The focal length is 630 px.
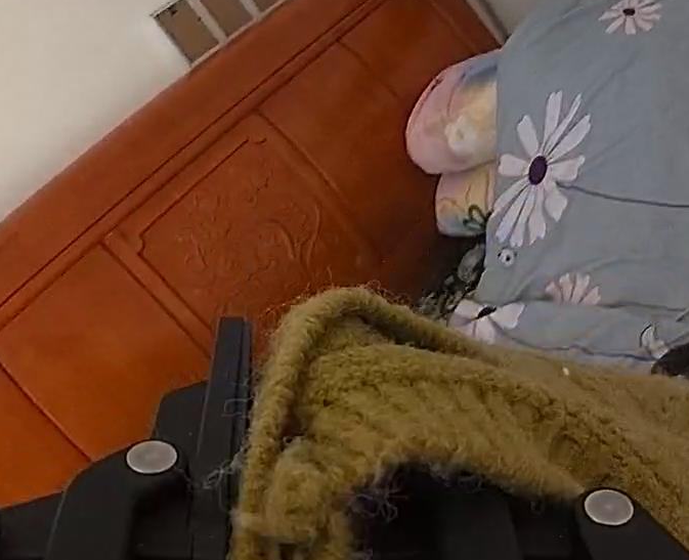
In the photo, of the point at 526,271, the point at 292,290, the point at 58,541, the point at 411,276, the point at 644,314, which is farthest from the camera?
the point at 411,276

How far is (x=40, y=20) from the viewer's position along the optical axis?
3.383 feet

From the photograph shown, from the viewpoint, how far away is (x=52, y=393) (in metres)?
0.900

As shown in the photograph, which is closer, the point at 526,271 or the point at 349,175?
the point at 526,271

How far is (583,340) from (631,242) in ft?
0.519

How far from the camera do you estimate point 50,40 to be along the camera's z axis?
104.6 centimetres

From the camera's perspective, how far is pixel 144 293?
39.05 inches

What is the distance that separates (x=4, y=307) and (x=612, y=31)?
1.080 meters

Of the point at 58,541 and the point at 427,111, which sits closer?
the point at 58,541

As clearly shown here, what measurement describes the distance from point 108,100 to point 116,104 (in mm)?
18

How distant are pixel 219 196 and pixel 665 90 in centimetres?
76.1

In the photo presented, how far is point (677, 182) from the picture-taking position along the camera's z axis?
0.805 m

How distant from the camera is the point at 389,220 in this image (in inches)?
49.37

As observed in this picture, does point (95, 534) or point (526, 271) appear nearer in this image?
point (95, 534)

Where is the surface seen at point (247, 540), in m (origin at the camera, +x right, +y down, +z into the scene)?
(-0.011, 0.033, 0.073)

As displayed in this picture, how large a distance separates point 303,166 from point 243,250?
0.667 feet

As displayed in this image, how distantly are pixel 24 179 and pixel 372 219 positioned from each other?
0.669 metres

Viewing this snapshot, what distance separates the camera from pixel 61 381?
90.9cm

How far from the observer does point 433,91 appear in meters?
1.236

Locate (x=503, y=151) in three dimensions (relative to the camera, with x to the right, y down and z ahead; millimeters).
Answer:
(265, -205, 1000)

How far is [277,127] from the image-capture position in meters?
1.145

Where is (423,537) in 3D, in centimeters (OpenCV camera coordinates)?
(1.1, 3.3, 7.6)

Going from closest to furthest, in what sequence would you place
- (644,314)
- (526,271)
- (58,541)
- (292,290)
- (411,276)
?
(58,541) → (644,314) → (526,271) → (292,290) → (411,276)
